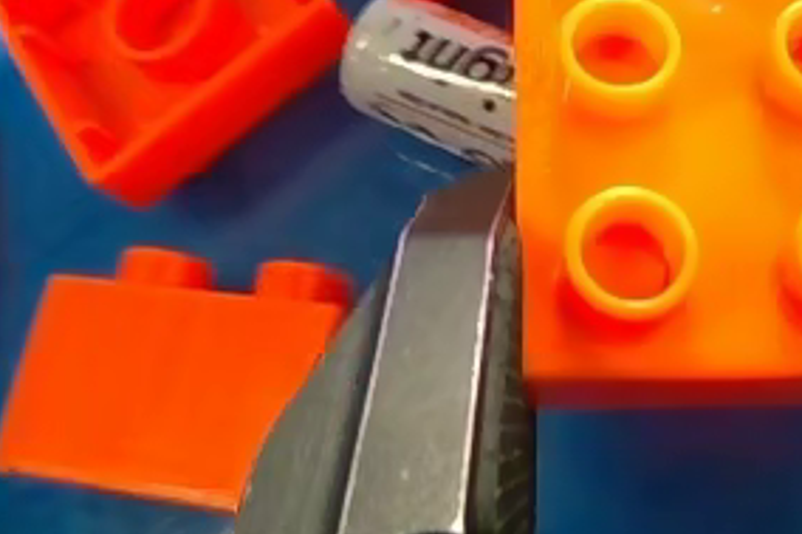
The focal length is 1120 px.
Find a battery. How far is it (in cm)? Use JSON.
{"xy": [433, 69], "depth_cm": 11.7}
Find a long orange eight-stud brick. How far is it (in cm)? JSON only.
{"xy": [721, 55], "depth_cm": 8.7}
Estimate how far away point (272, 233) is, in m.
0.125
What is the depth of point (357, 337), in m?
0.071
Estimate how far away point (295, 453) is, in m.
0.064
